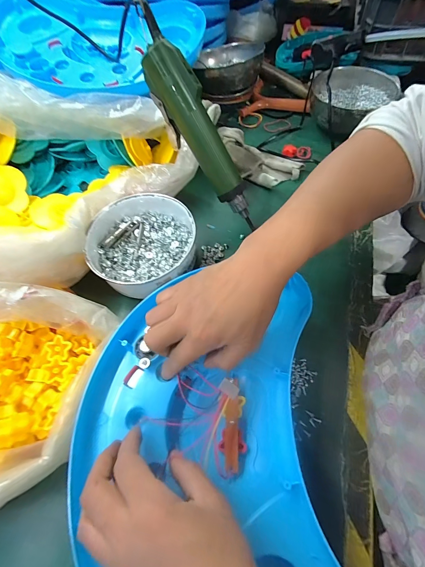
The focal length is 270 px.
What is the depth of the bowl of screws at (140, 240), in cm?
36.5
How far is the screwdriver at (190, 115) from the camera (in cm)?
34.5
